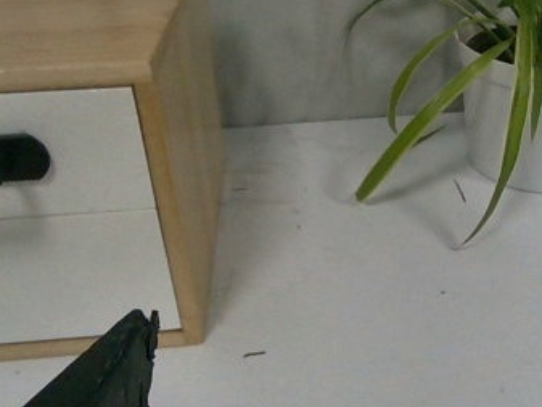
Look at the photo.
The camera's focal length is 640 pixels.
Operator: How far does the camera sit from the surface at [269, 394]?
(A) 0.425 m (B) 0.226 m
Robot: (A) 0.425 m
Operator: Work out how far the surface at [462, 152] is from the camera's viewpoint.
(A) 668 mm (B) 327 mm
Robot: (A) 668 mm
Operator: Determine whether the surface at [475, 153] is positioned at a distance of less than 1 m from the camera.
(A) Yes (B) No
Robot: (A) Yes
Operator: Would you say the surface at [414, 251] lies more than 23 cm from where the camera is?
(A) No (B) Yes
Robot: (B) Yes
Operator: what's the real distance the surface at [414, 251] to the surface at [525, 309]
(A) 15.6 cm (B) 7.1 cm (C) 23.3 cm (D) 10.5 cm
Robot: (D) 10.5 cm
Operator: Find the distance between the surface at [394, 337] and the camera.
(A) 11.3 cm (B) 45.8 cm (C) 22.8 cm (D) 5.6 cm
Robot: (B) 45.8 cm
